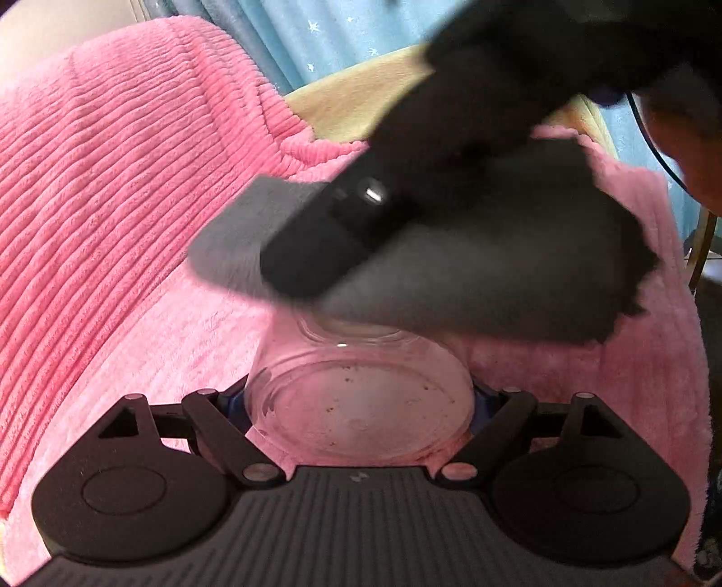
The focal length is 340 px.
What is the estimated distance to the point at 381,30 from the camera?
501mm

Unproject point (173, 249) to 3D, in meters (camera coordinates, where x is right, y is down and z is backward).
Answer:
(-0.264, -0.087, -0.425)

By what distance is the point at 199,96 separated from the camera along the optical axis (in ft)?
1.45

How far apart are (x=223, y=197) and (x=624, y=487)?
1.893 feet

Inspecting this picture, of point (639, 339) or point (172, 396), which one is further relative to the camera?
point (172, 396)

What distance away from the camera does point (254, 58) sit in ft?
1.73

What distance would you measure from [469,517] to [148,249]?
47.2 cm

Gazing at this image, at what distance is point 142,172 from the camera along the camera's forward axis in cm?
37.2

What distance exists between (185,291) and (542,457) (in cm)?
40.2

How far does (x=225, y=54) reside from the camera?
468 millimetres

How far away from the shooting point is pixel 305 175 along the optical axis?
20.63 inches

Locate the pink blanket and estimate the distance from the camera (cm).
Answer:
(113, 190), 33.7 cm

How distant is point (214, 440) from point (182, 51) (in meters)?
0.62

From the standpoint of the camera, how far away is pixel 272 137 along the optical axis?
1.728ft

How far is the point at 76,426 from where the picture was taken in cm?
25.0

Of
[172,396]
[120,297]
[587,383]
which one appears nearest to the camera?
[587,383]

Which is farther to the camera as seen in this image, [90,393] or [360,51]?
[360,51]

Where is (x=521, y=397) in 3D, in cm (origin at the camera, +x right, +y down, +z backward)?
(4.7, 2.6, -9.6)
